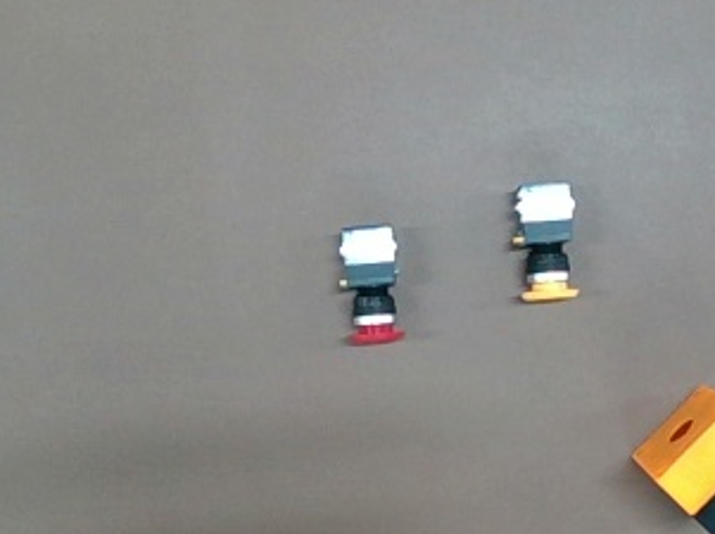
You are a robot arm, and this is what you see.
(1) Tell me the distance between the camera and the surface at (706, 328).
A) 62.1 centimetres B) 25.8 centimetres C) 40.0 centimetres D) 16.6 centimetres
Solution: A
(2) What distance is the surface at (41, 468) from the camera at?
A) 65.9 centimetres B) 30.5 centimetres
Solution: A
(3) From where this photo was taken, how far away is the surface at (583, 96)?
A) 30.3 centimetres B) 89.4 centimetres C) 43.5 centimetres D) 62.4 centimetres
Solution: D
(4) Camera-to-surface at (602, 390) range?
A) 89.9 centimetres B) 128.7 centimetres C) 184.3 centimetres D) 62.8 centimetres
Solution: D
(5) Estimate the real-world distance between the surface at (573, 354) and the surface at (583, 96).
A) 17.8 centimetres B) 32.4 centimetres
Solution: A
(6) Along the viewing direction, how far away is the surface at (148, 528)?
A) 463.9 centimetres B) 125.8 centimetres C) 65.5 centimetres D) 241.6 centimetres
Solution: C
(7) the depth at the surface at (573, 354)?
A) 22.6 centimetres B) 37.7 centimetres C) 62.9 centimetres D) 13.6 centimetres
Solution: C
